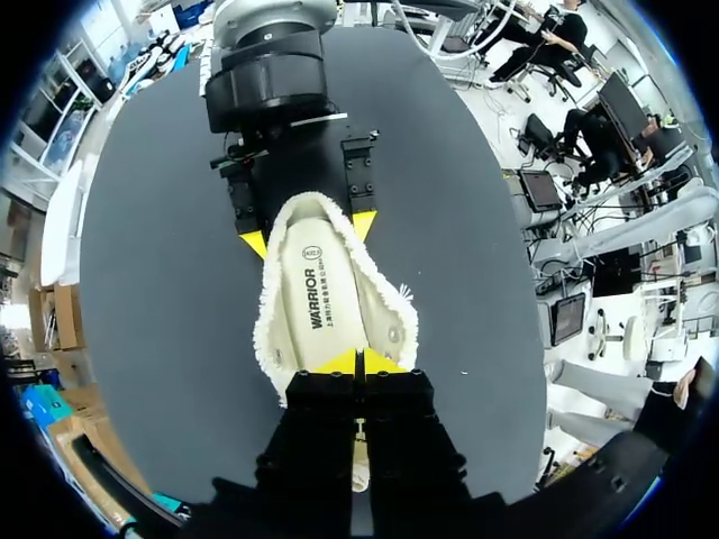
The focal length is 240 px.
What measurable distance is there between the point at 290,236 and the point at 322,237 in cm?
2.8

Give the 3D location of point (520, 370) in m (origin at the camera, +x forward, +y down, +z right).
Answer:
(0.230, 0.135, 0.202)

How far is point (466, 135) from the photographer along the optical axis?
273mm

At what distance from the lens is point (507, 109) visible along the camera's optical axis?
4.414 ft

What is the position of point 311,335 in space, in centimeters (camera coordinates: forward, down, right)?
(19.1, 6.0, -4.2)

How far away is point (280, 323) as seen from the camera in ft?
0.47

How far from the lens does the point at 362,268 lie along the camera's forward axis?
0.507ft

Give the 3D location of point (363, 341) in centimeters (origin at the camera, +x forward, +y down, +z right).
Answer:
(19.4, 6.6, 0.1)

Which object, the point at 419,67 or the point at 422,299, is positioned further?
the point at 419,67

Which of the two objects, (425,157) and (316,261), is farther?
(425,157)

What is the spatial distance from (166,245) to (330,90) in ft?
0.95

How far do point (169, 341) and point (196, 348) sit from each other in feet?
0.14

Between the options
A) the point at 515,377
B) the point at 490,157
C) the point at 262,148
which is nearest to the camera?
the point at 262,148

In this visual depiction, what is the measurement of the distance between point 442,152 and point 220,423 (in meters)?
0.41

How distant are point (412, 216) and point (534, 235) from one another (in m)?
1.09

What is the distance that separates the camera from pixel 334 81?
264mm

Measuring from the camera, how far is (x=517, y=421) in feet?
0.72

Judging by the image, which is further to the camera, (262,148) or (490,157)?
(490,157)

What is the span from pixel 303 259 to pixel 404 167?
0.15m

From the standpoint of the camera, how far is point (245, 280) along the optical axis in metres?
0.21

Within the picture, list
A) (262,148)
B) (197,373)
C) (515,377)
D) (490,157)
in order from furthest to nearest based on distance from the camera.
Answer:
(490,157)
(515,377)
(197,373)
(262,148)

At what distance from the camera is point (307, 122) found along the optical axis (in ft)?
0.81

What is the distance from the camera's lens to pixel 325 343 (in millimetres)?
191
